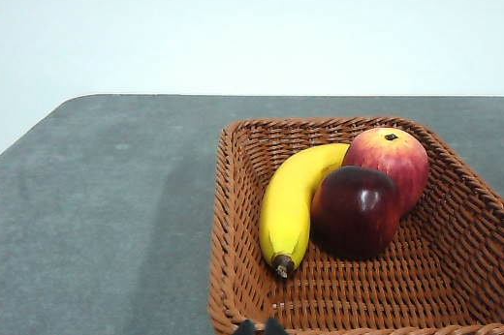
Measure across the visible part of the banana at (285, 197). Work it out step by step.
Physical size ~ 3.7 cm
Opposite edges: (266, 190), (311, 208)
Size in the image = sqrt((311 - 266)**2 + (208 - 190)**2) = 48 px
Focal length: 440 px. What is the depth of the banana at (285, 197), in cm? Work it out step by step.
Distance from the camera = focal length * physical size / size in the image = 440 * 3.7 / 48 = 33.9 cm
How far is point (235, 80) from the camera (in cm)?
67.5
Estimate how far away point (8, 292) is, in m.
0.304
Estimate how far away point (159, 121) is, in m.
0.598
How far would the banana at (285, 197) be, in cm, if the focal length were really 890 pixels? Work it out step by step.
Distance from the camera = focal length * physical size / size in the image = 890 * 3.7 / 48 = 68.6 cm
